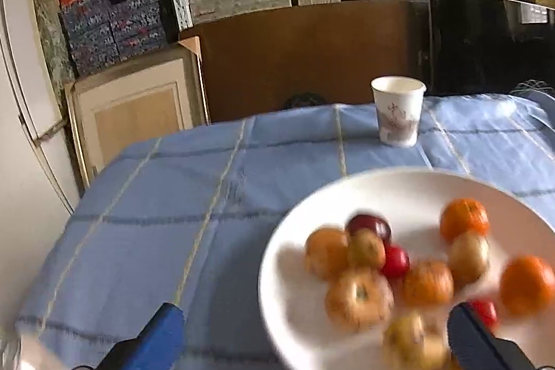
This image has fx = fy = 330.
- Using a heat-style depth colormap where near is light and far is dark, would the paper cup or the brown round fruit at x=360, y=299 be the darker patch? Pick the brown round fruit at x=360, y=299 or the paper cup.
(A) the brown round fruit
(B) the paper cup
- B
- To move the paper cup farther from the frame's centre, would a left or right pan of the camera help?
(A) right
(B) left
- B
